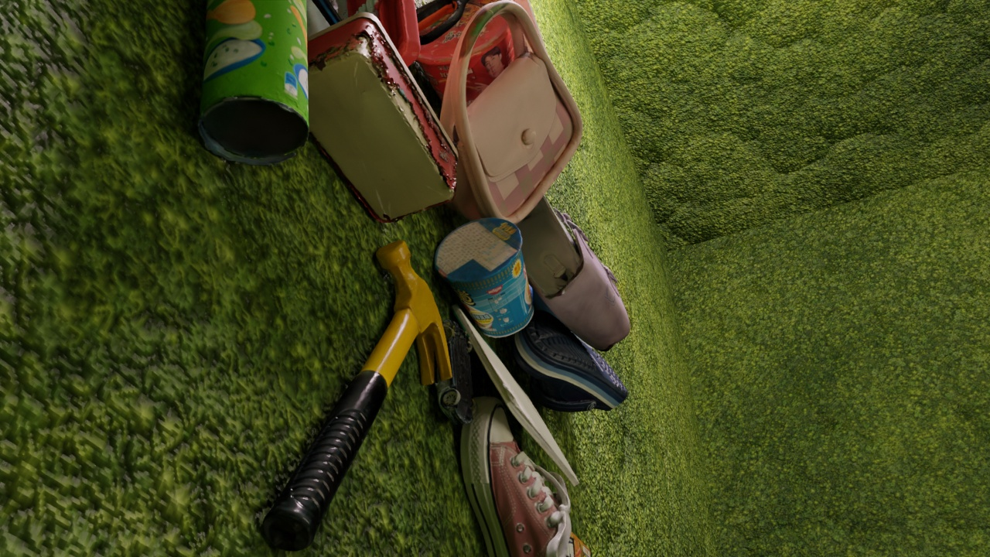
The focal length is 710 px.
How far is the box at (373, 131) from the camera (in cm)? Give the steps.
Edge pixels: (318, 31), (421, 211)
True span across the view ≈ 17.6 cm
Span in pixels = √((421 - 318)² + (211 - 31)²) = 207 px
Depth = focal length × true span / span in pixels = 710 × 17.6 / 207 = 60.4 cm
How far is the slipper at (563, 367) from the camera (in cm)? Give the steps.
Edge pixels: (519, 331), (609, 410)
True span across the view ≈ 15.9 cm
Span in pixels = √((609 - 519)² + (410 - 331)²) = 120 px
Depth = focal length × true span / span in pixels = 710 × 15.9 / 120 = 94.1 cm
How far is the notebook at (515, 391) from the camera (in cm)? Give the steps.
Edge pixels: (453, 305), (574, 485)
True span across the view ≈ 24.1 cm
Span in pixels = √((574 - 453)² + (485 - 305)²) = 217 px
Depth = focal length × true span / span in pixels = 710 × 24.1 / 217 = 78.9 cm
